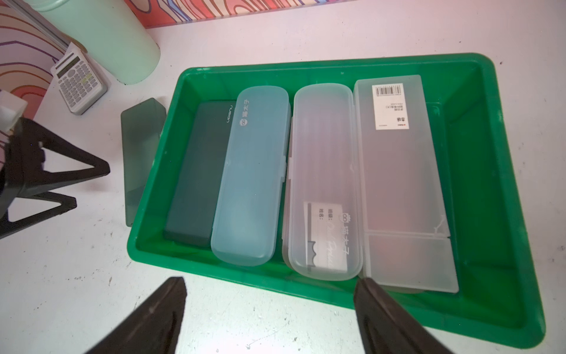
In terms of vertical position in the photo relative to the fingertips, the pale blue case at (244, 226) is further up.
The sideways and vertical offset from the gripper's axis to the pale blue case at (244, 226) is 1.5 inches left and 2.4 inches down.
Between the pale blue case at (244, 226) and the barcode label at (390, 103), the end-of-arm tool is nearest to the pale blue case.
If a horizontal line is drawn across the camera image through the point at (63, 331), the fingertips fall above it.
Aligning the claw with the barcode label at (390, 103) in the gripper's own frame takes 5.2 inches right and 2.2 inches up.
